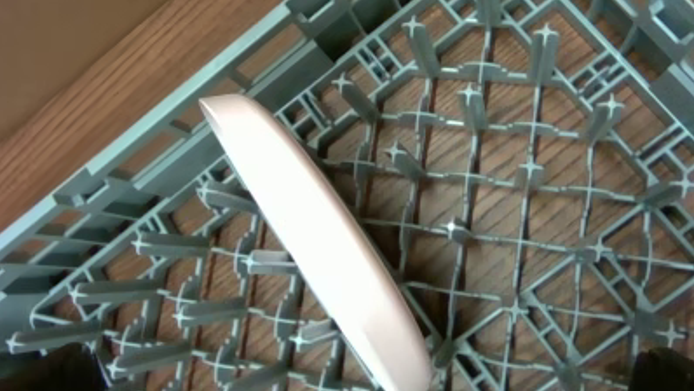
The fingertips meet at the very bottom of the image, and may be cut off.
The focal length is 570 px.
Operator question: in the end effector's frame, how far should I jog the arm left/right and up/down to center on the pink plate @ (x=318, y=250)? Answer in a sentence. In the gripper frame, pointing the fingers straight at the pink plate @ (x=318, y=250) calls for a shift of 1.7 cm left and 4.0 cm down.
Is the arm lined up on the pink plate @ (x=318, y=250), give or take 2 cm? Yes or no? no
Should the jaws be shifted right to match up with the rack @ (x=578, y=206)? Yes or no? yes
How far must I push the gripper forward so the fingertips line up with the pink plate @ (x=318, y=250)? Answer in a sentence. The approach-axis offset between the TCP and the pink plate @ (x=318, y=250) is 10.0 cm.
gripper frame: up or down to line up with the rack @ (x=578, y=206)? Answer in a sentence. In the tool frame, the vertical direction toward the rack @ (x=578, y=206) is down.
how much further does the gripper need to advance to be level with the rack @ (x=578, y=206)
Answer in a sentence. Moving straight along its axis, the tool tip reaches the level of the rack @ (x=578, y=206) after 24.8 cm.
